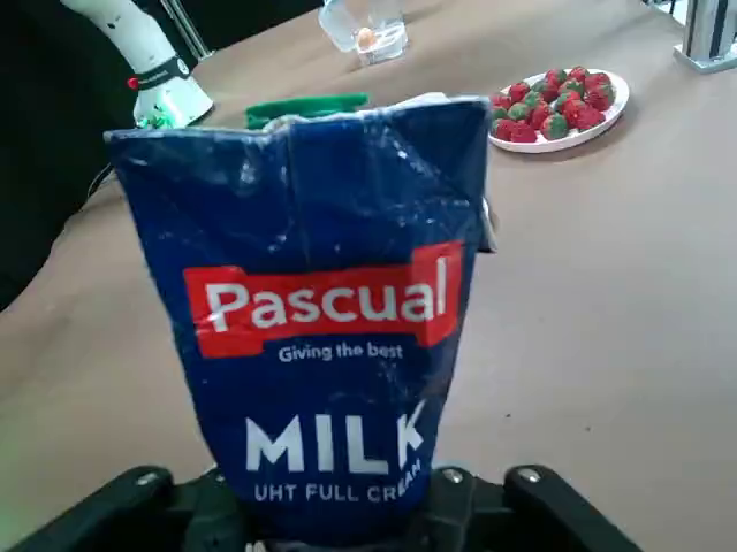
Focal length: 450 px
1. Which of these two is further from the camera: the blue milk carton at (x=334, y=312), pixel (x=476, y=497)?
Pixel (x=476, y=497), it's more distant.
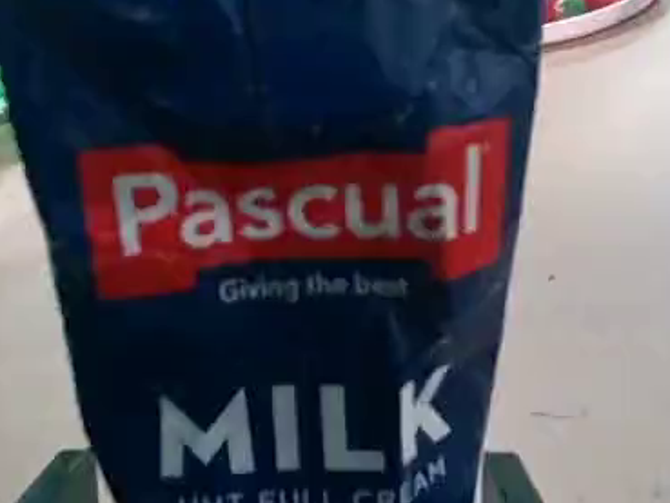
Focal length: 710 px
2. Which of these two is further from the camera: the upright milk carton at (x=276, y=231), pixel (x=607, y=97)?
Pixel (x=607, y=97), it's more distant.
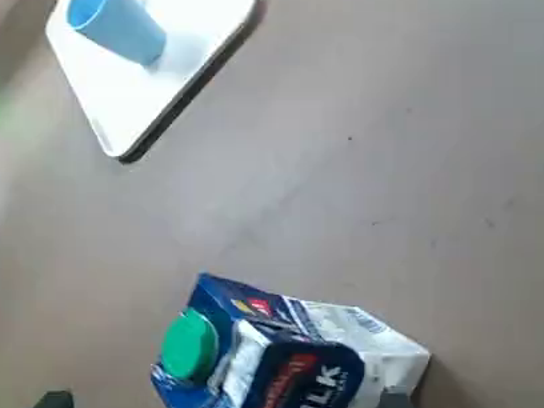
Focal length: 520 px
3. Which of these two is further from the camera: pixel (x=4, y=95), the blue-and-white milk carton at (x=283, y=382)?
Pixel (x=4, y=95), it's more distant.
